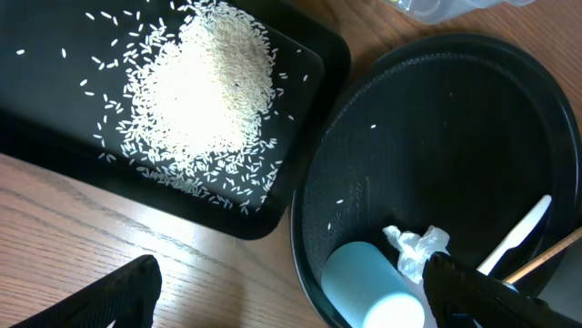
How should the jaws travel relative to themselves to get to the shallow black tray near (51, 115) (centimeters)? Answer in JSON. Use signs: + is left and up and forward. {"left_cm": 19.3, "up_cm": 0.5, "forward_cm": 15.6}
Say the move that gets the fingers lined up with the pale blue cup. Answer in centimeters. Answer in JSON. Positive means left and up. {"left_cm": -6.4, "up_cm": -13.7}
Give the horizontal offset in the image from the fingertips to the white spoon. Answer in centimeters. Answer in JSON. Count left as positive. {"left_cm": -28.1}
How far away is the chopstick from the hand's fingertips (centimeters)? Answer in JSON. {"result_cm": 41.9}
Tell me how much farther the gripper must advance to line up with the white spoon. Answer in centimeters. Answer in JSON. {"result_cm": 21.7}
